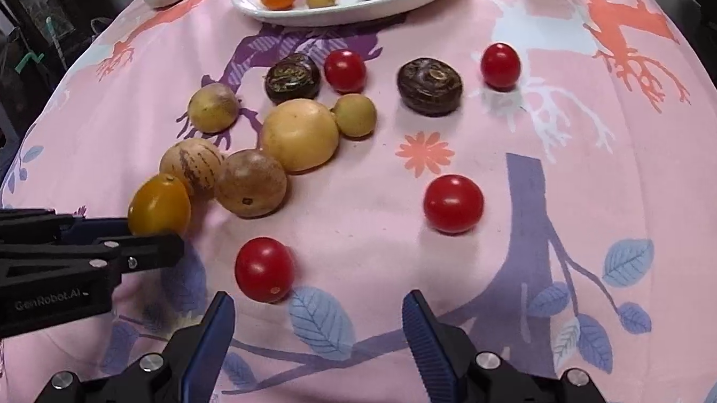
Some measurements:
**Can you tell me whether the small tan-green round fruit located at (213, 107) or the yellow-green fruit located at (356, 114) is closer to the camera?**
The yellow-green fruit.

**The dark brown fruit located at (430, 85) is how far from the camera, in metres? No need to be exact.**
0.18 metres.

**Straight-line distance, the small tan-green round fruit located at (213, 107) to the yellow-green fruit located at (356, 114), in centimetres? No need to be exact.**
10 centimetres.

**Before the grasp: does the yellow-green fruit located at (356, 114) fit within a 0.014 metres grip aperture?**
No.

